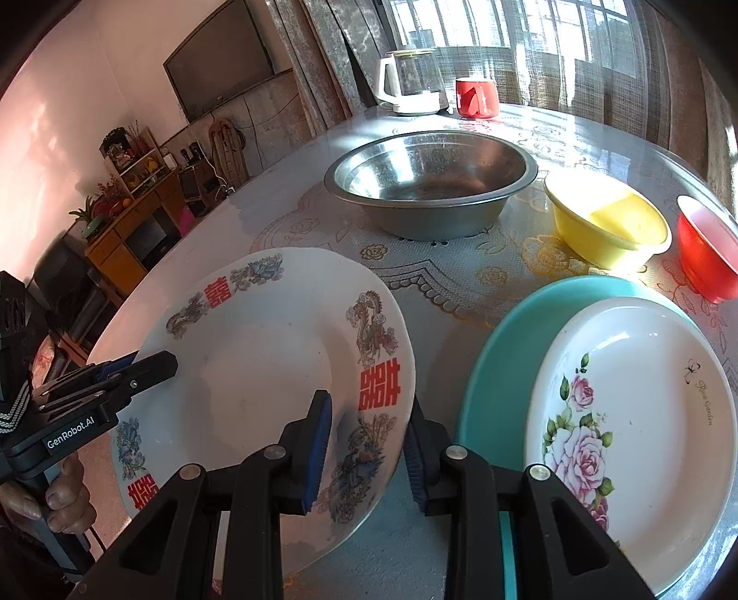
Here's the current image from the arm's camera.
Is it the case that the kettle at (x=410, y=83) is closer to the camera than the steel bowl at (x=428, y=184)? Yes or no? no
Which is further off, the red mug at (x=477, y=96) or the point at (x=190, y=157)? the point at (x=190, y=157)
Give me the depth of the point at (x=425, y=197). 10 in
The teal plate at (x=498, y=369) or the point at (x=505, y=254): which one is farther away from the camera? the point at (x=505, y=254)
